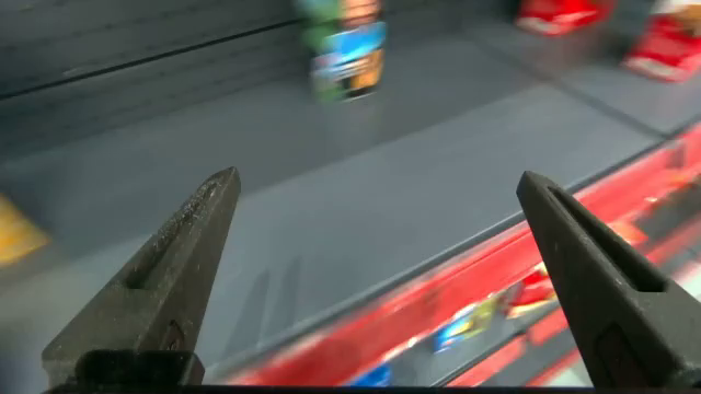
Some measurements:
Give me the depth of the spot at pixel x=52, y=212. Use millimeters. 251 mm.
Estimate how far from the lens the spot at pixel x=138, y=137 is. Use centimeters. 30.5 cm.
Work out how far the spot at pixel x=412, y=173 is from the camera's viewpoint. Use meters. 0.272 m.
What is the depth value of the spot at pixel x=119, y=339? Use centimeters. 6.5 cm.
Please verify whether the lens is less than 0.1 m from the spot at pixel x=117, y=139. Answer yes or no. No.
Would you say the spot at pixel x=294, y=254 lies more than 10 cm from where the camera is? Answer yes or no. Yes.
